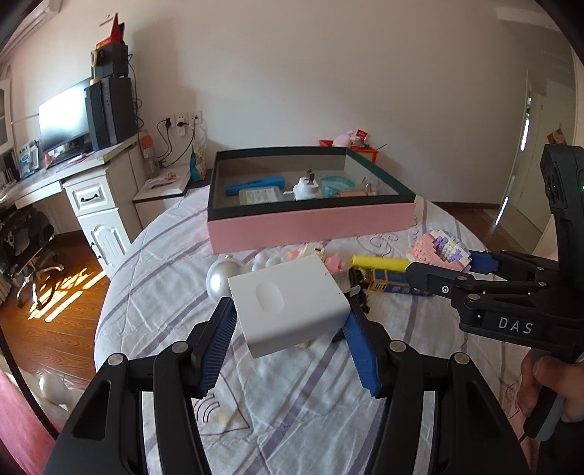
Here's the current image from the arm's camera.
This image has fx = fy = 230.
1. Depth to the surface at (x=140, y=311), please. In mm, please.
about 183 millimetres
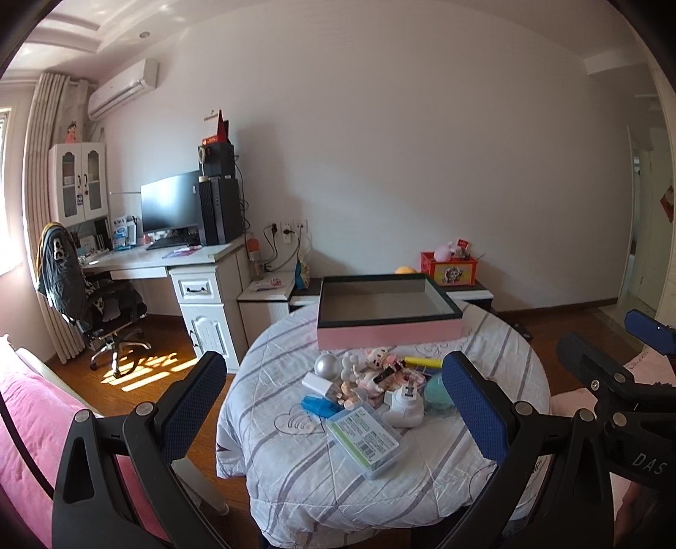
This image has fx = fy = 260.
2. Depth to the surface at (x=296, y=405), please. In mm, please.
about 340 millimetres
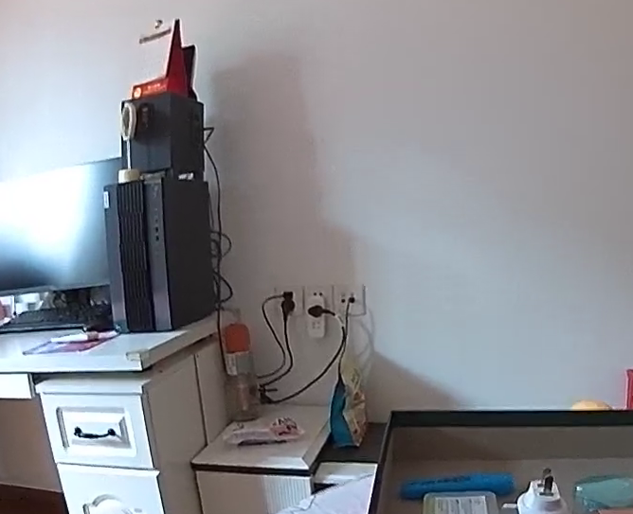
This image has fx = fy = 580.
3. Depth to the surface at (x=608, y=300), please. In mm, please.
about 1433 millimetres
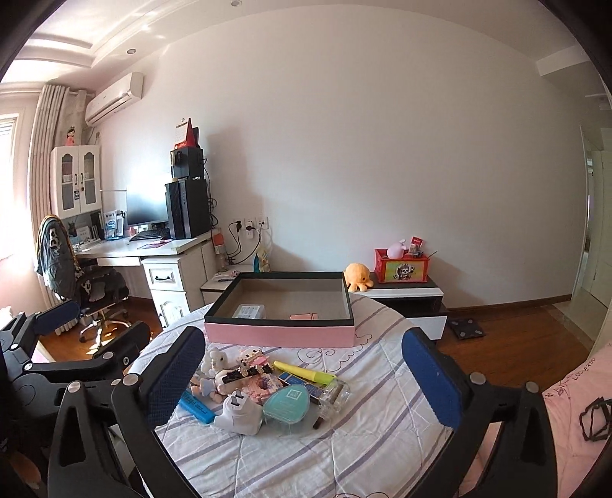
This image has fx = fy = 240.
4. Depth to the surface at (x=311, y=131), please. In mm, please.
about 1393 millimetres
